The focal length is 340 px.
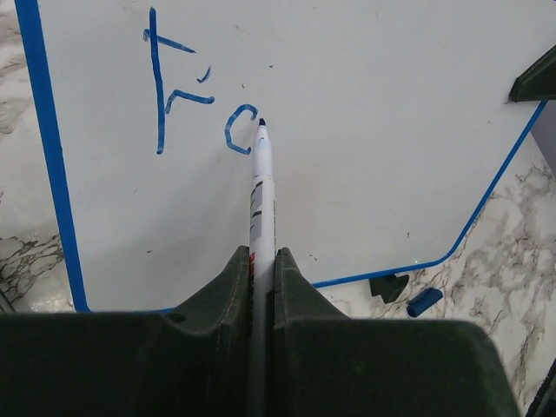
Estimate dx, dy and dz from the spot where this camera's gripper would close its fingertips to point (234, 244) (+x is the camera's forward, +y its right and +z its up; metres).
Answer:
(0.050, -0.021, 0.000)

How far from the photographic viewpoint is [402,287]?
0.930 ft

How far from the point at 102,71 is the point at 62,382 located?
0.402 ft

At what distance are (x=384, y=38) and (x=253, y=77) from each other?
6.7 centimetres

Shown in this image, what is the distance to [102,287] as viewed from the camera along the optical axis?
180 millimetres

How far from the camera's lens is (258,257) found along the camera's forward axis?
4.80 inches

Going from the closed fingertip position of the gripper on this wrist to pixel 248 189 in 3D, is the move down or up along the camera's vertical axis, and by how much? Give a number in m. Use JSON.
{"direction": "up", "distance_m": 0.031}

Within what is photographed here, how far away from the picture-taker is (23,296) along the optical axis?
0.642ft

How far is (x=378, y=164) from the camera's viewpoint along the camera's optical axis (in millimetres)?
207

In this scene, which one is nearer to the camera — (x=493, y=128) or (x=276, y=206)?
(x=276, y=206)

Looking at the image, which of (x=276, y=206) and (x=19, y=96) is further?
(x=19, y=96)

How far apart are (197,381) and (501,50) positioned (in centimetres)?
23.2

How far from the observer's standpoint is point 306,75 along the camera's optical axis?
155 mm

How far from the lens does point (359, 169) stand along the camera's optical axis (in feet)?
0.668

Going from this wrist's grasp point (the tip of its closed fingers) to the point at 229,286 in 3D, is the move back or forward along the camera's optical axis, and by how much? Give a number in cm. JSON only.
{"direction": "back", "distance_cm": 5.0}

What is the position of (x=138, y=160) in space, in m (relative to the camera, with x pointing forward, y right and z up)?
(0.147, -0.062, 0.023)

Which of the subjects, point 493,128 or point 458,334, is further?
point 493,128

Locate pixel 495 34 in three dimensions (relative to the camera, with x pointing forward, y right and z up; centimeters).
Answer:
(18.5, 11.9, 9.8)

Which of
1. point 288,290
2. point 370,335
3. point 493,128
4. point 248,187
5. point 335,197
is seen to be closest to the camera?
point 370,335

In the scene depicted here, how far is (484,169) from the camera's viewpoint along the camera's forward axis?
254 mm

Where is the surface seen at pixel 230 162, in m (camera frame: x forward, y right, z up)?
(0.166, -0.024, 0.024)

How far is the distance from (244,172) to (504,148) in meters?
0.201

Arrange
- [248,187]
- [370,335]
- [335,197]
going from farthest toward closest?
[335,197] → [248,187] → [370,335]

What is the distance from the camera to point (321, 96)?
16.5 cm

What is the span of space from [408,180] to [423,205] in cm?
3.4

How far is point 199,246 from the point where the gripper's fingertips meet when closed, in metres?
0.056

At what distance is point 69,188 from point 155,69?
0.206 ft
